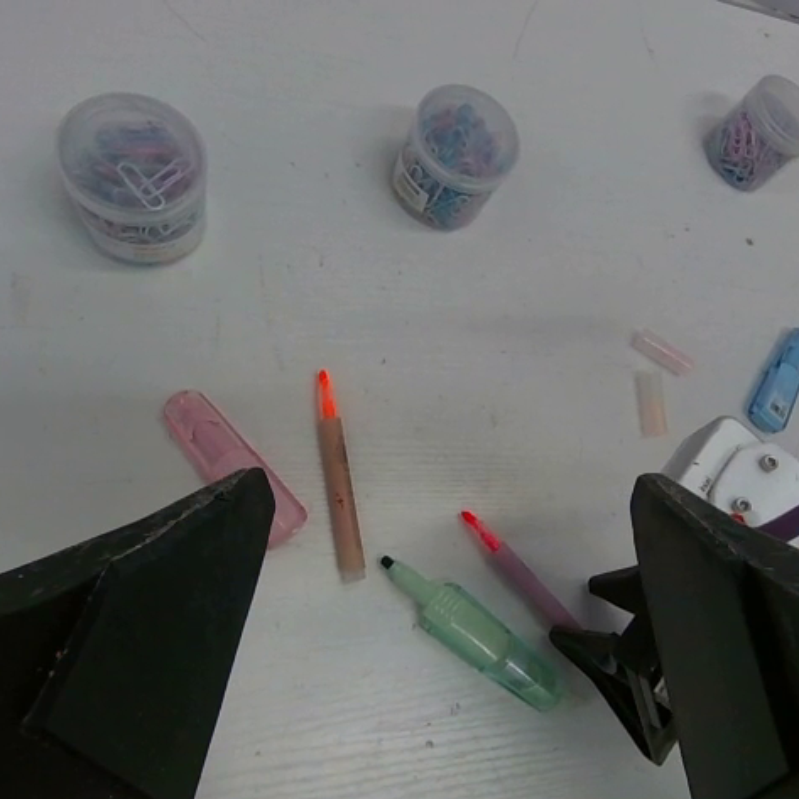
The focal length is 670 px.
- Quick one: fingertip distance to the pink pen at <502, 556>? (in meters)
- 0.208 m
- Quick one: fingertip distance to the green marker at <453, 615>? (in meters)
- 0.193 m
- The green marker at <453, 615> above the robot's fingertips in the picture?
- no
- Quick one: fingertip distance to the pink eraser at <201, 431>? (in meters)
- 0.197 m
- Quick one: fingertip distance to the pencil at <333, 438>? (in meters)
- 0.191 m
